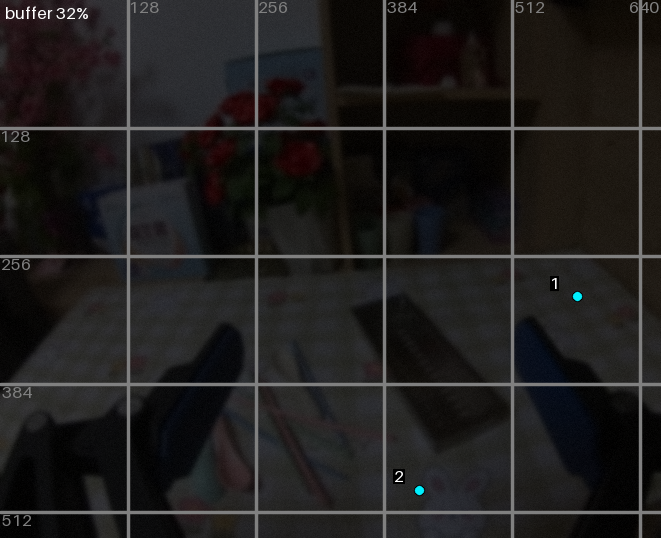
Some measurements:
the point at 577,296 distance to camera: 57.6 cm.
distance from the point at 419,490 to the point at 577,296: 46.4 cm.
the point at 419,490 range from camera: 34.2 cm.
